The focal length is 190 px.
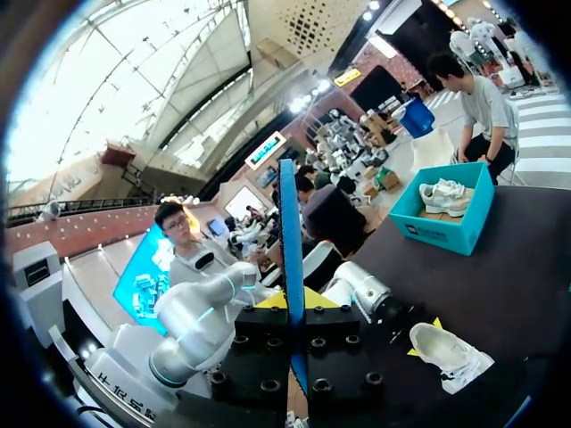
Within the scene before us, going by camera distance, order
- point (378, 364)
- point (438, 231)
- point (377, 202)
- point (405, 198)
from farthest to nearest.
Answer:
point (377, 202) → point (405, 198) → point (438, 231) → point (378, 364)

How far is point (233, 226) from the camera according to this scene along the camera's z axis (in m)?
3.186

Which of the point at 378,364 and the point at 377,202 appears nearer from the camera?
the point at 378,364

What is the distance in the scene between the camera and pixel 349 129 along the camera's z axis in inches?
163.56

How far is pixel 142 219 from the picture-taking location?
3.306 m

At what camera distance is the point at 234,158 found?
7679 millimetres

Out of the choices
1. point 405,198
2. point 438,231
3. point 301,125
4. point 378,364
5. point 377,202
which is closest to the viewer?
point 378,364

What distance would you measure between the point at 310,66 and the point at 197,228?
6.663 meters

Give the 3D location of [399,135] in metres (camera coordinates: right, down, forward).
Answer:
(2.823, -2.329, 4.320)

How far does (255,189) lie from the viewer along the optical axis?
297.58 inches

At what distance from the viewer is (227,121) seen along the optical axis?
20.630 feet

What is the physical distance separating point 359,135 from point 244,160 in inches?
207.13

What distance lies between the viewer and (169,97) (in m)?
3.509

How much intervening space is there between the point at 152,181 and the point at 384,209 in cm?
681.9

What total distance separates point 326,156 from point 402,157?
281.4cm

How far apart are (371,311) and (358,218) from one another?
5.108 ft

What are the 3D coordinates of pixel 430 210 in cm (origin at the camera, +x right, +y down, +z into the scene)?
(56.6, -3.6, 65.8)

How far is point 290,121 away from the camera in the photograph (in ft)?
22.584

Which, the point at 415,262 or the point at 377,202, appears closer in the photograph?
the point at 415,262

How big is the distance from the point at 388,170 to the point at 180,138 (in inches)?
247.41

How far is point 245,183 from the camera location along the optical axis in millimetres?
7576

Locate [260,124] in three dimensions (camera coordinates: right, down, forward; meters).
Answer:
(-1.572, -4.038, 7.151)

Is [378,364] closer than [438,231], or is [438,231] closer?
[378,364]
